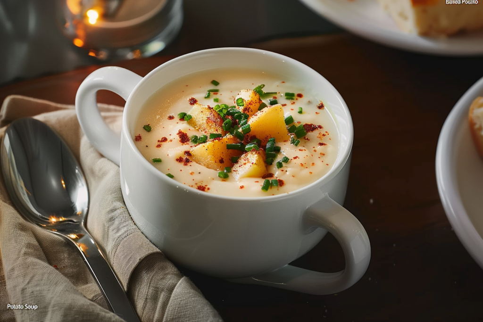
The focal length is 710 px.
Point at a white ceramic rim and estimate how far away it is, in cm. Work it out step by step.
Position in the image: (171, 182)
Edges: (123, 119), (353, 138)
Size in pixels = √((353 − 123)² + (138 − 119)²) = 231 px
True size ≈ 11.8 cm
Depth = focal length × true size / size in pixels = 710 × 11.8 / 231 = 36.3 cm
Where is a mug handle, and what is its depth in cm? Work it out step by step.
Position in the image: (347, 242)
Edges: (281, 288), (361, 224)
Size in pixels = √((361 − 281)² + (288 − 224)²) = 102 px
True size ≈ 5.1 cm
Depth = focal length × true size / size in pixels = 710 × 5.1 / 102 = 35.5 cm
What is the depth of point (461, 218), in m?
0.40
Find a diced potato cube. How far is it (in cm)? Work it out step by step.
Position in the image: (215, 153)
Edges: (192, 158), (241, 151)
Size in pixels = √((241 − 192)² + (158 − 151)²) = 49 px
True size ≈ 2.7 cm
Depth = focal length × true size / size in pixels = 710 × 2.7 / 49 = 39.1 cm
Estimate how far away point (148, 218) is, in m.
0.37
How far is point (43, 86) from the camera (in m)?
0.53
